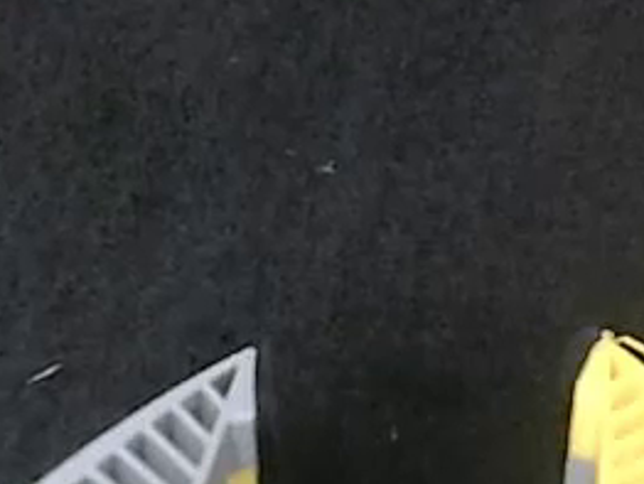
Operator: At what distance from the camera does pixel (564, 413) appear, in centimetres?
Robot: 14.0 centimetres.
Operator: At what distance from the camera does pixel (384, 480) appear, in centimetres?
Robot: 13.8 centimetres.
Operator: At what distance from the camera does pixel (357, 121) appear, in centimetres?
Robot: 14.0 centimetres.
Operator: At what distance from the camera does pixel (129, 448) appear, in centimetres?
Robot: 11.0 centimetres.
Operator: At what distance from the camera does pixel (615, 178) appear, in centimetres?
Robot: 14.2 centimetres.
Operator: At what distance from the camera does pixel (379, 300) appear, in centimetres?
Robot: 13.9 centimetres.
